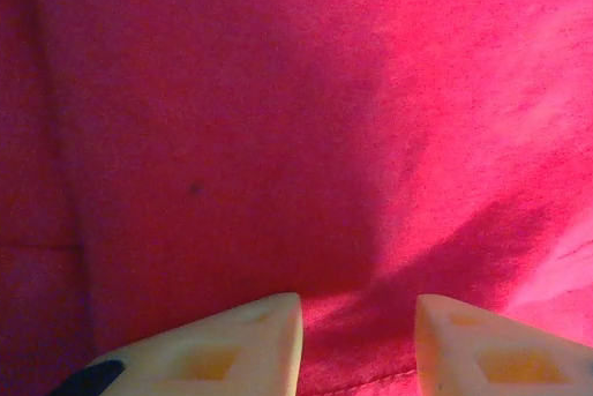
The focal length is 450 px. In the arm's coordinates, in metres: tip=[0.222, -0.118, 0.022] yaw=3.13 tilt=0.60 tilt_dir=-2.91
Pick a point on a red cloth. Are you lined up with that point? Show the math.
Red cloth: at (360, 94)
Where the gripper would land if it went straight down: (341, 300)
Error right in the image ≈ 0.003 m
Error up in the image ≈ 0.045 m
Image right, in the arm's axes = (cos(yaw), sin(yaw)) = (cos(3.13), sin(3.13)) = (-1.000, 0.012)
Image up, in the arm's axes = (-sin(yaw), cos(yaw)) = (-0.012, -1.000)
Move = error right · image right + error up · image up = 0.003 · (-1.000, 0.012) + 0.045 · (-0.012, -1.000) = (-0.004, -0.045) m
New position = tip + move = (0.222, -0.118) + (-0.004, -0.045) = (0.218, -0.163) m
Length of the move = √((-0.004)² + (-0.045)²) = 0.045 m
Lined up (within 0.02 m)? 0.045 ≥ 0.02, so no
